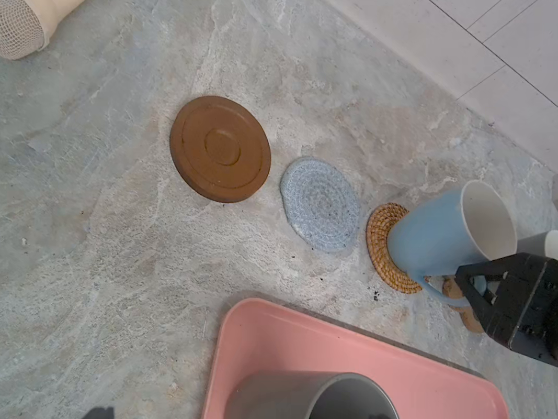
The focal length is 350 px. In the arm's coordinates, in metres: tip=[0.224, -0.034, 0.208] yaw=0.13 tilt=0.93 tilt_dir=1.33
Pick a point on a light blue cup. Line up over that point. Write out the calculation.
Light blue cup: pixel (435, 238)
Spot straight below the gripper: (127, 385)
Gap right in the image ≈ 0.275 m
Gap up in the image ≈ 0.124 m
Image right, in the arm's axes = (cos(yaw), sin(yaw)) = (cos(0.13), sin(0.13)) = (0.992, 0.130)
Image up, in the arm's axes = (-sin(yaw), cos(yaw)) = (-0.130, 0.992)
Move = gap right × image right + gap up × image up = 0.275 × (0.992, 0.130) + 0.124 × (-0.130, 0.992) = (0.257, 0.159) m
Goal = tip + move = (0.224, -0.034) + (0.257, 0.159) = (0.481, 0.125) m
Distance to move = √(0.257² + 0.159²) = 0.302 m
Already lined up (within 0.02 m)? 0.302 ≥ 0.02, so no
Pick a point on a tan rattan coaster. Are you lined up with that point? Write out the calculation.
Tan rattan coaster: pixel (380, 238)
Spot straight below the gripper: (127, 385)
Gap right in the image ≈ 0.274 m
Gap up in the image ≈ 0.145 m
Image right, in the arm's axes = (cos(yaw), sin(yaw)) = (cos(0.13), sin(0.13)) = (0.992, 0.130)
Image up, in the arm's axes = (-sin(yaw), cos(yaw)) = (-0.130, 0.992)
Move = gap right × image right + gap up × image up = 0.274 × (0.992, 0.130) + 0.145 × (-0.130, 0.992) = (0.253, 0.179) m
Goal = tip + move = (0.224, -0.034) + (0.253, 0.179) = (0.477, 0.145) m
Distance to move = √(0.253² + 0.179²) = 0.310 m
Lined up (within 0.02 m)? 0.310 ≥ 0.02, so no
